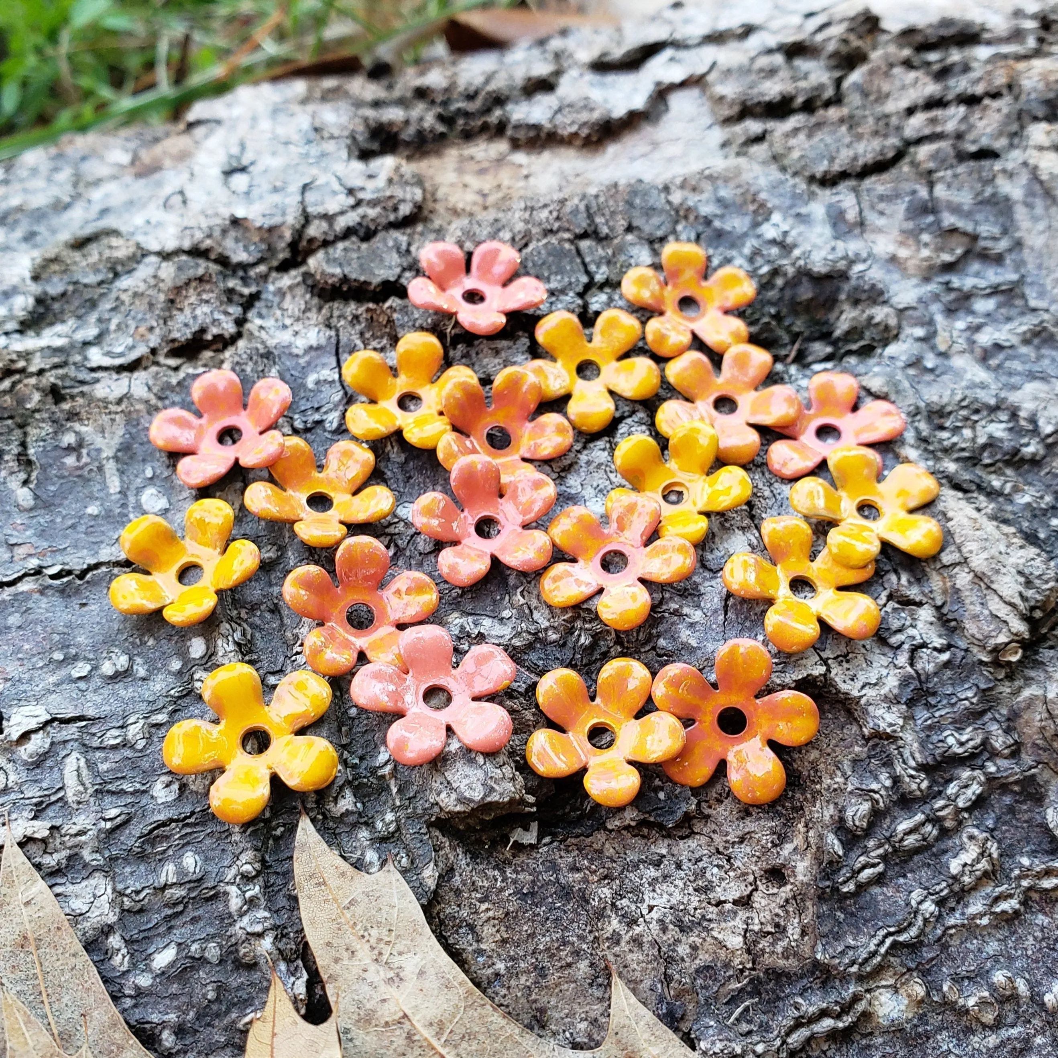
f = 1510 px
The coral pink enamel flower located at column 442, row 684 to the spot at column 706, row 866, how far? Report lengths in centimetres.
3.1cm
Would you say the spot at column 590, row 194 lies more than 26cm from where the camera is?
No
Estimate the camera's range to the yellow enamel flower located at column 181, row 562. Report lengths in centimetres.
15.5cm
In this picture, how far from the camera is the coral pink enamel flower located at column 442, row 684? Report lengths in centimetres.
14.8cm
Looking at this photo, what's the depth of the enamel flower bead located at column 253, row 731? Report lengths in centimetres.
14.6cm
